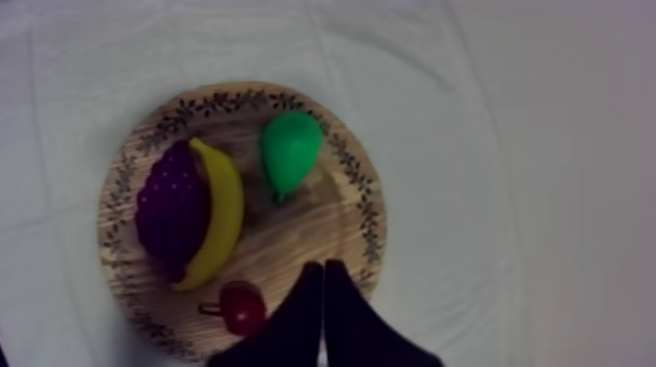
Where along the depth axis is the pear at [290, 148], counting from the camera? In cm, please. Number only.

34.2

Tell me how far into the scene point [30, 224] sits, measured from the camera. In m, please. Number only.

0.289

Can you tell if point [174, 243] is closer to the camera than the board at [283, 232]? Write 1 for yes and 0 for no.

1

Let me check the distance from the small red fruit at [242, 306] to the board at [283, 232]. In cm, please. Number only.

9.3

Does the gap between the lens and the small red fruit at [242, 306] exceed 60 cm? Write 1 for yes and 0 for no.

0

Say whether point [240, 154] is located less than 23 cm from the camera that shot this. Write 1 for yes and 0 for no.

0

